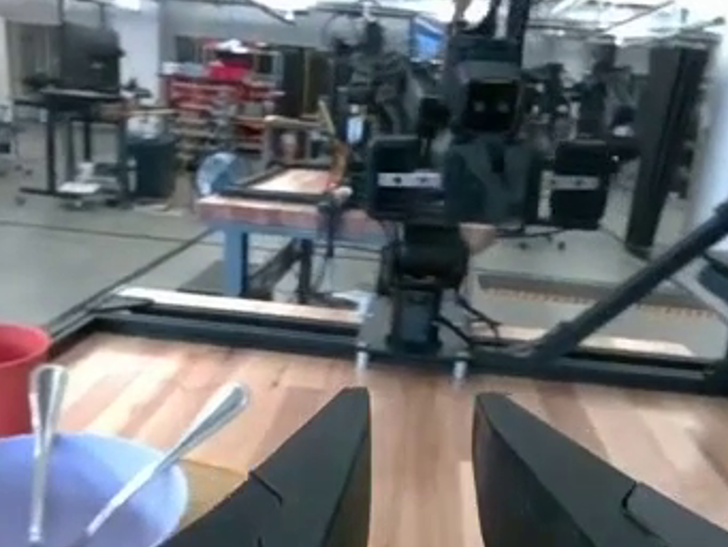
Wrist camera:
* **camera-to-point [39, 379] distance:** 0.425 m
* **lens-to-point [396, 411] distance:** 0.651 m
* **point [178, 52] depth estimate:** 4.954 m
